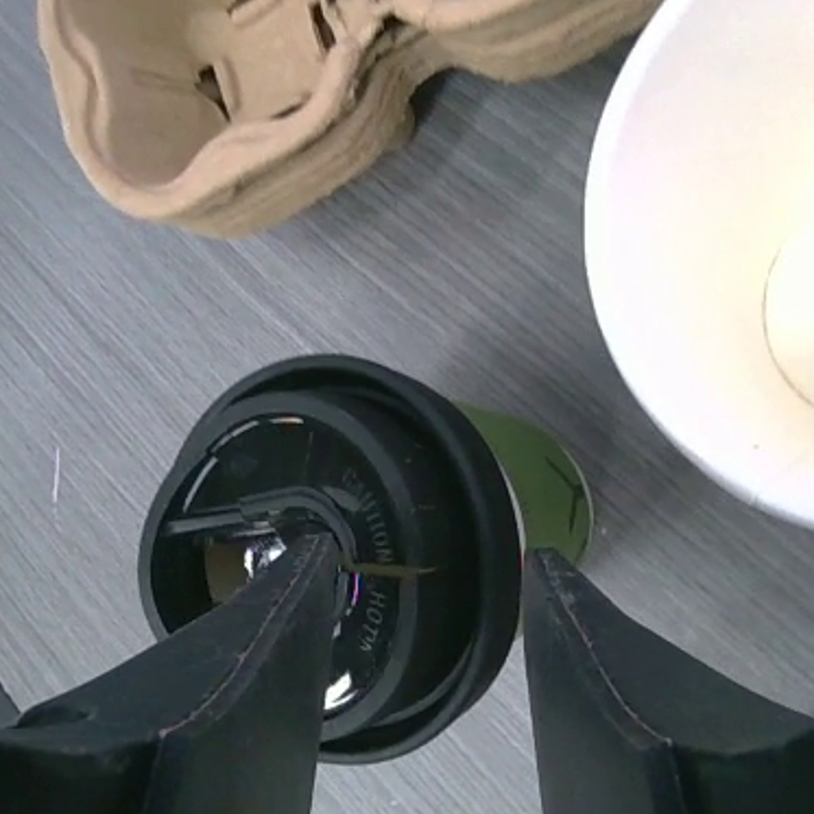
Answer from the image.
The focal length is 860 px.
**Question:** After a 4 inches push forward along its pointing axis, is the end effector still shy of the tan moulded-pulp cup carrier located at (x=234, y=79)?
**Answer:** yep

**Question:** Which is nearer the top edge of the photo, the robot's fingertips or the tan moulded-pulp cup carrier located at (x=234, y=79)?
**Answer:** the tan moulded-pulp cup carrier located at (x=234, y=79)

